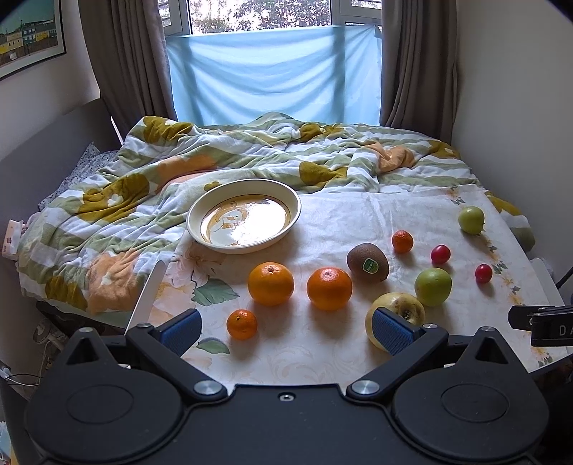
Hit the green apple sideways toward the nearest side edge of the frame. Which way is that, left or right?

Right

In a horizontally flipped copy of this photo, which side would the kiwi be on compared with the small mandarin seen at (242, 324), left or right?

Left

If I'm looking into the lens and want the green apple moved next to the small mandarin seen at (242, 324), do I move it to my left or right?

Right

